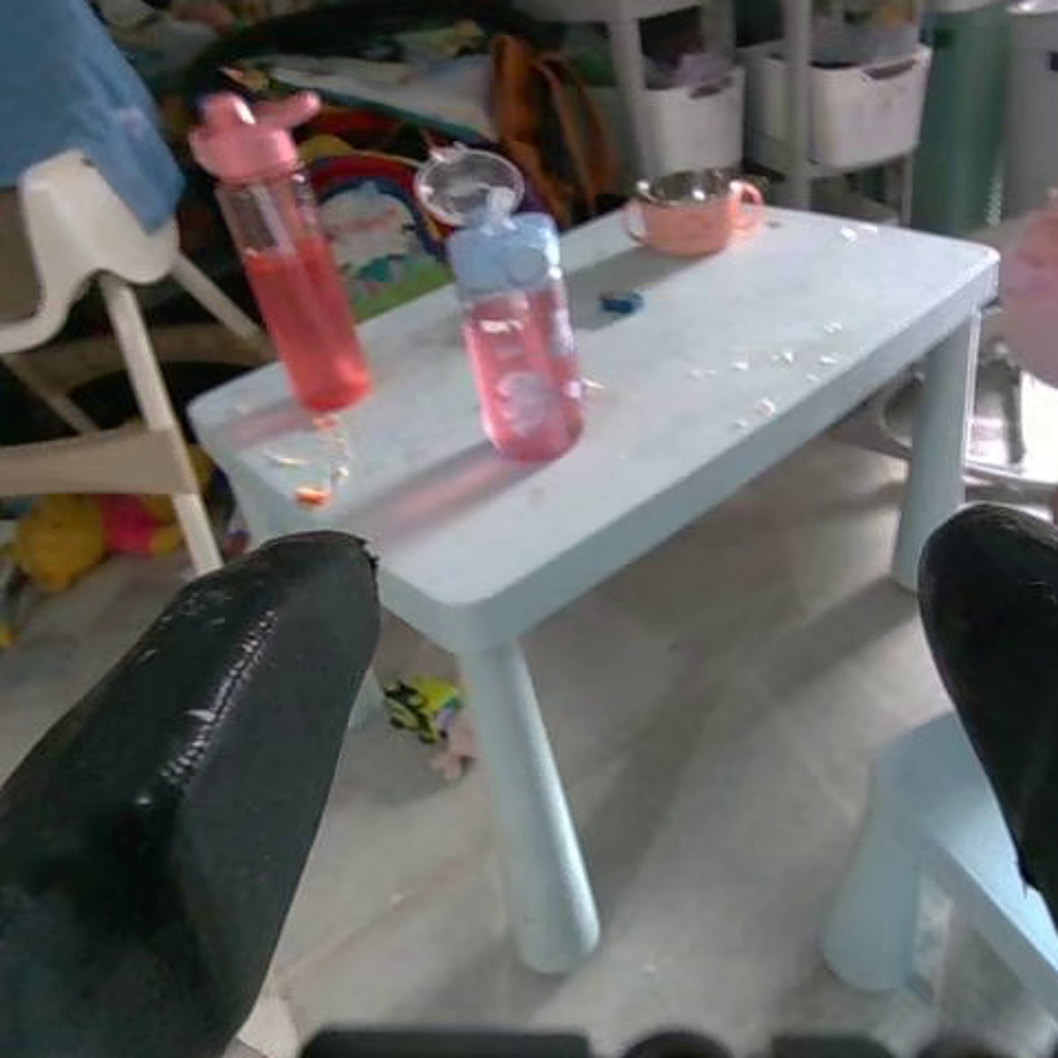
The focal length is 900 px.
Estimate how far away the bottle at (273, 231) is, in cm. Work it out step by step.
Actual size ~ 25.2 cm
Opposite edges: (252, 112), (306, 407)
Size in the image = sqrt((306 - 252)**2 + (407 - 112)**2) = 300 px
Distance = focal length * actual size / size in the image = 900 * 25.2 / 300 = 75.6 cm
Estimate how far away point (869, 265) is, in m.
0.94
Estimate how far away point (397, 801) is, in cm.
103.4
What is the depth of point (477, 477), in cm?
71.2
